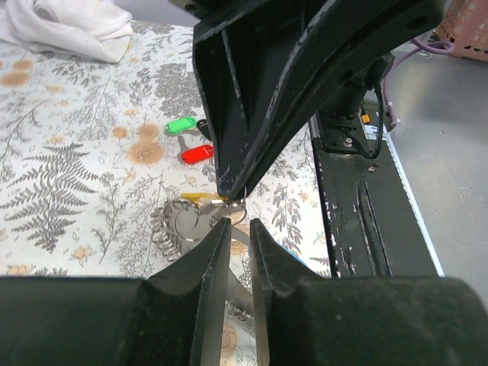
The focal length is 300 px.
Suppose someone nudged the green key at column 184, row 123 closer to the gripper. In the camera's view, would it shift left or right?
Right
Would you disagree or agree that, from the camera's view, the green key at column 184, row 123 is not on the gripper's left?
Disagree
